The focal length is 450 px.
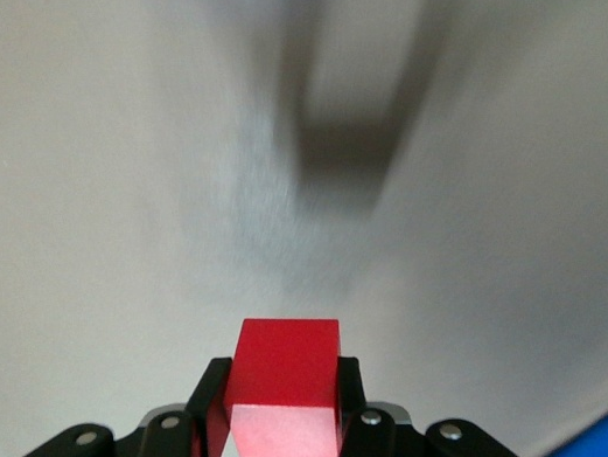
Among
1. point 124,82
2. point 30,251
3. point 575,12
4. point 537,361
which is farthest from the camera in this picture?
point 537,361

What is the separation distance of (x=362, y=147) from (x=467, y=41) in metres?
0.057

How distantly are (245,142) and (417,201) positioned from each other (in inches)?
3.22

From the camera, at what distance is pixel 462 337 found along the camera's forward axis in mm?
270

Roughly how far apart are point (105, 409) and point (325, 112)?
0.312m

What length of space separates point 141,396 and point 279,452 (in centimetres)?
23.4

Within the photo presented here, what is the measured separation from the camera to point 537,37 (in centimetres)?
15.5

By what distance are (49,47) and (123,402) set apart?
0.276 meters

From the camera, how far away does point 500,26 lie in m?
0.154

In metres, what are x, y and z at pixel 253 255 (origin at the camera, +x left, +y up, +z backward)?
(0.026, -0.014, -0.237)

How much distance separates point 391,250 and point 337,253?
2.7 centimetres

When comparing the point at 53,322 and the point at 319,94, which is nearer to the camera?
the point at 319,94

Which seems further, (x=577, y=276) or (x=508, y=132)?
(x=577, y=276)

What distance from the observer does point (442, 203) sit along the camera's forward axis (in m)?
0.206

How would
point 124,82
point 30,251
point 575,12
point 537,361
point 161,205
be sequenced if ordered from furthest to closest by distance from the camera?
point 537,361 > point 30,251 > point 161,205 > point 124,82 > point 575,12

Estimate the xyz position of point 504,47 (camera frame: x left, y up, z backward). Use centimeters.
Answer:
(-7.2, 6.5, -15.8)

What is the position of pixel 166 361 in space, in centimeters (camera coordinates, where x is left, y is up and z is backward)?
(9.4, -9.0, -31.1)

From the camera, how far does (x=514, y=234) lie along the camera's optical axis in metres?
0.215

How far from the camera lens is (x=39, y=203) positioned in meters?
0.225

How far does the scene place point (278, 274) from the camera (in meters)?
0.245

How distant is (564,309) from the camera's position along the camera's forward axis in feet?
0.811

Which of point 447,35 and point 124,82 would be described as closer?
point 447,35

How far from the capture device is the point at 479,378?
11.71 inches
